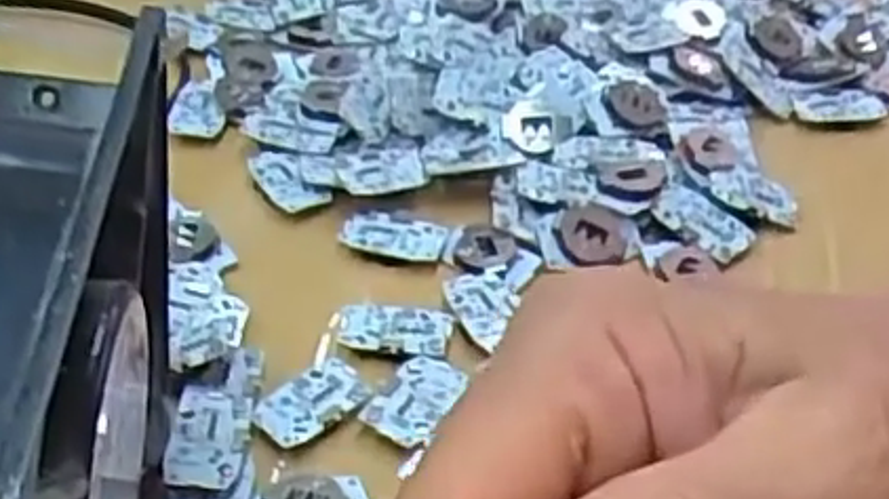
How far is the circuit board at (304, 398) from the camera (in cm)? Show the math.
Opposite edges: (256, 431), (356, 369)
Real span ≈ 3.0 cm
Span in pixels = √((356 − 256)² + (431 − 369)²) = 118 px
Focal length ≈ 1170 px
Distance from the camera = focal length × real span ÷ span in pixels = 1170 × 3.0 ÷ 118 = 29.7 cm
